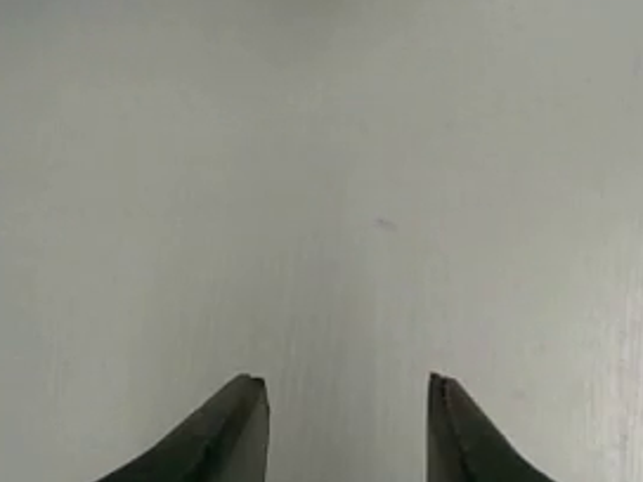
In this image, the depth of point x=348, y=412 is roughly 0.351 metres.
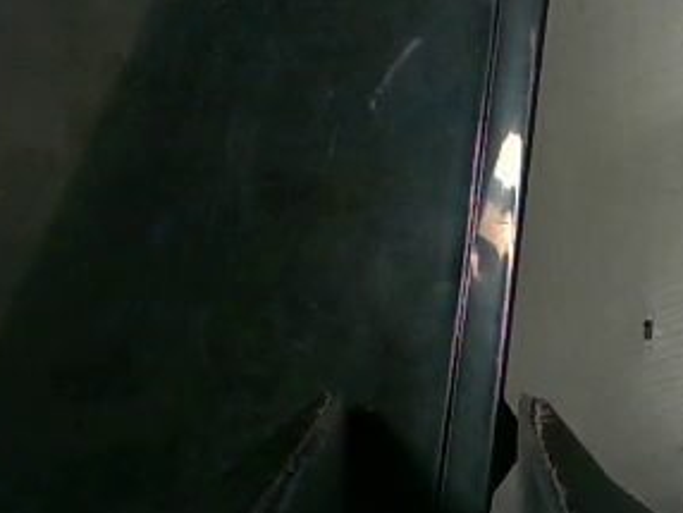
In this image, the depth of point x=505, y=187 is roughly 0.143 metres.
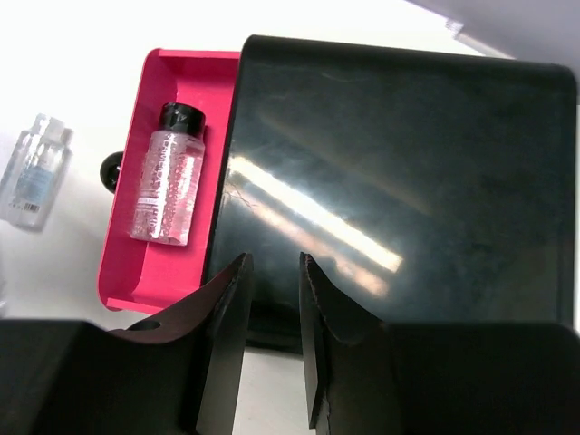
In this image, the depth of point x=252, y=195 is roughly 0.191 metres.
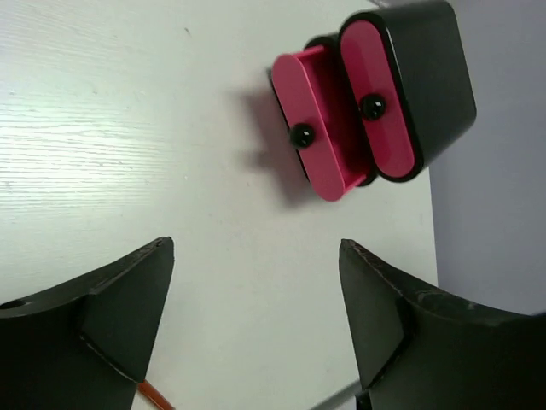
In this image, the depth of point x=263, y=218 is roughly 0.463 metres.
